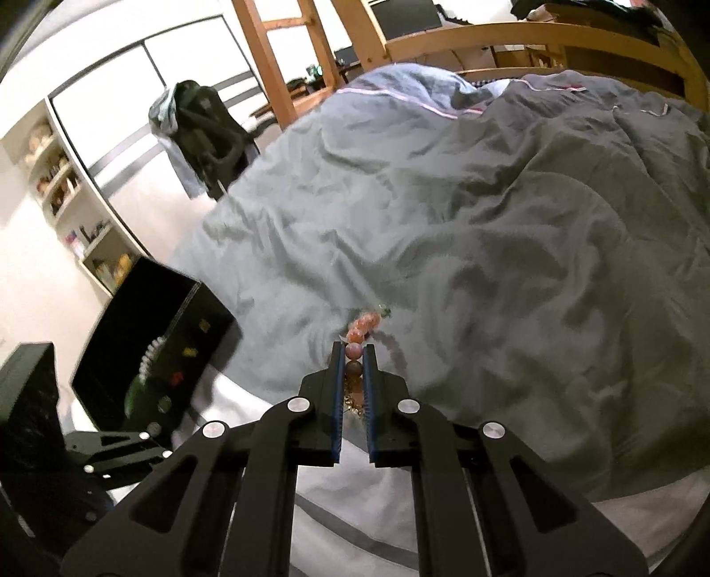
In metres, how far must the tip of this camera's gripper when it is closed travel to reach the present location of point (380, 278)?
0.079

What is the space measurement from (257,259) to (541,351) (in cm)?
25.5

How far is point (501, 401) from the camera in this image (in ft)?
0.386

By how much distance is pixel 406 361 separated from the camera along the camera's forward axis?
153mm

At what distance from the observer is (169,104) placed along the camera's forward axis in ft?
2.783

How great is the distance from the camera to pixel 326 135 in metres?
0.361

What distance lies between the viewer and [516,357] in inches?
4.92

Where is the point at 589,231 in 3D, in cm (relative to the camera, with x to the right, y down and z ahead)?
(14.7, -3.5, 12.4)

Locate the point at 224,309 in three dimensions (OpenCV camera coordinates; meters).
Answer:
(-0.122, 0.021, 0.236)

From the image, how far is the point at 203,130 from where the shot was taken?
3.532ft

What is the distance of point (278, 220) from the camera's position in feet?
0.885

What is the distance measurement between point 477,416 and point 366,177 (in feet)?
0.858

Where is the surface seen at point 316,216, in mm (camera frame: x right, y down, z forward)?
(-41, -74, 278)

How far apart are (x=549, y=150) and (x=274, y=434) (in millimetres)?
280

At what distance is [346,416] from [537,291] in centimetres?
13.6

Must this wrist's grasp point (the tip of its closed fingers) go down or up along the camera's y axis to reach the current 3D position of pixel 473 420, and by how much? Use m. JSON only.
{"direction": "down", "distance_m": 0.031}

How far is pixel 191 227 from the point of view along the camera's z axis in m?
1.827

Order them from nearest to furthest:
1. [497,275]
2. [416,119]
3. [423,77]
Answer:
[497,275] < [416,119] < [423,77]

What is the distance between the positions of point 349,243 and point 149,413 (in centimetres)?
22.4

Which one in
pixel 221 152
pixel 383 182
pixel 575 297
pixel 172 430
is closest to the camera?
pixel 575 297

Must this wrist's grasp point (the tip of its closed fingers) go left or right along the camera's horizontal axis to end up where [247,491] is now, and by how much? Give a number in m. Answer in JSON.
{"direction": "left", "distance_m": 0.026}

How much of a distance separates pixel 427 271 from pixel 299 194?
21.5cm

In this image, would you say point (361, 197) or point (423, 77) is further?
point (423, 77)

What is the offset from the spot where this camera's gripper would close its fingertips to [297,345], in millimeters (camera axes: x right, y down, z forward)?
(-43, 6, 66)

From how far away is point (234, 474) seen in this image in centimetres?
6.0

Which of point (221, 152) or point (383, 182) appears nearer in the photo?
point (383, 182)

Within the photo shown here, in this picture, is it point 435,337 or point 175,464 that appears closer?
point 175,464
